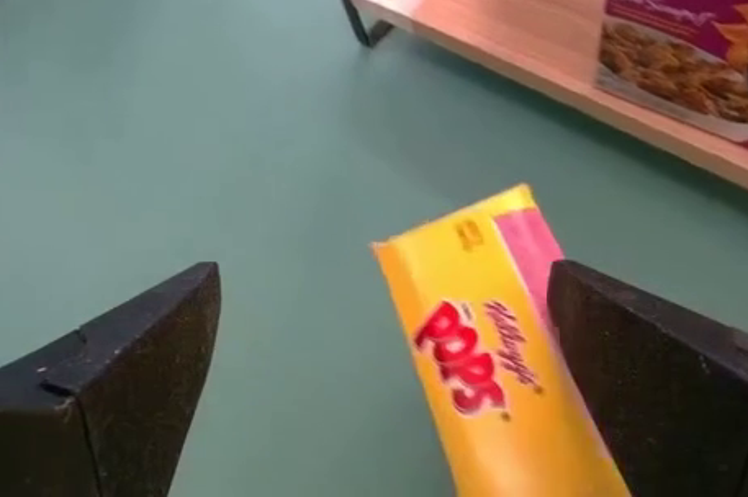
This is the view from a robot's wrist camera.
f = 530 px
### In an unaltered print of this photo, which half, left or right, should you tell a friend to check for the pink Raisin Bran cereal box at (737,33)?
right

### After mirroring the image left-to-right, is the pink Raisin Bran cereal box at (737,33) on the right or left side?
left

